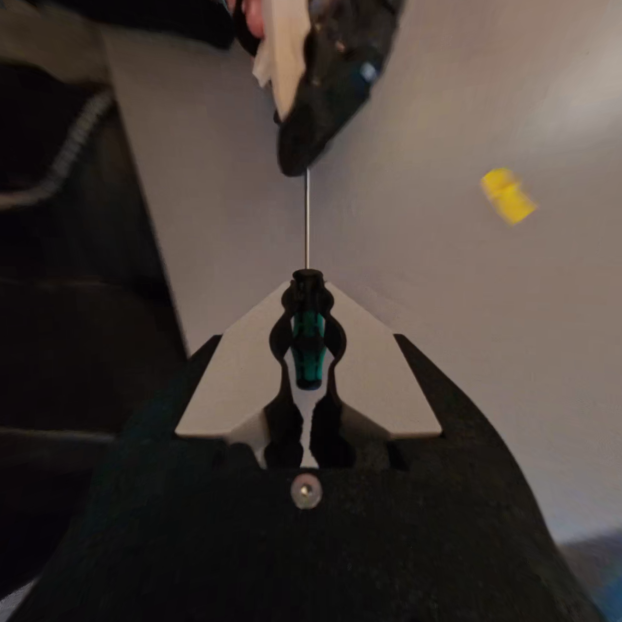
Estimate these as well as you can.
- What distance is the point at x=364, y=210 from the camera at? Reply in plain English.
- In camera coordinates, the point at x=364, y=210 has a depth of 10.4 inches.
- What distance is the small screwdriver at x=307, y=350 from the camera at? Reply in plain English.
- In camera coordinates, the small screwdriver at x=307, y=350 has a depth of 5.2 inches.
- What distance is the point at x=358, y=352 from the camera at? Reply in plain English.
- In camera coordinates, the point at x=358, y=352 has a depth of 3.4 inches.
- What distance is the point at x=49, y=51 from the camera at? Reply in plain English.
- In camera coordinates, the point at x=49, y=51 has a depth of 11.0 inches.
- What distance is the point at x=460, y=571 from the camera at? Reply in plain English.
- In camera coordinates, the point at x=460, y=571 has a depth of 1.6 inches.
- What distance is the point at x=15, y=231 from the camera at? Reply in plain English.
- In camera coordinates, the point at x=15, y=231 has a depth of 10.1 inches.
